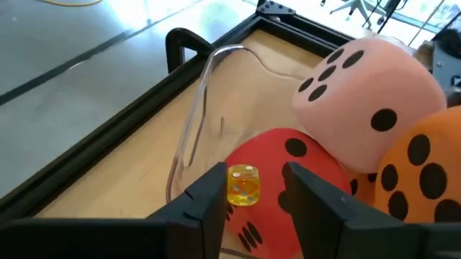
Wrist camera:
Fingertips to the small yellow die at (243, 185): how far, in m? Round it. About 0.01 meters
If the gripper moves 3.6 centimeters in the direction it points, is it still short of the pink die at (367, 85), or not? Yes
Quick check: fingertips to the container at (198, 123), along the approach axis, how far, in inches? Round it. About 7 inches
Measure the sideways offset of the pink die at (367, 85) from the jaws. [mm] Right by 81 millimeters
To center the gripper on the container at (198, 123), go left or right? Left
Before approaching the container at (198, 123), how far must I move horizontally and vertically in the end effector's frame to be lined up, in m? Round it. Left by 0.05 meters; down by 0.03 meters
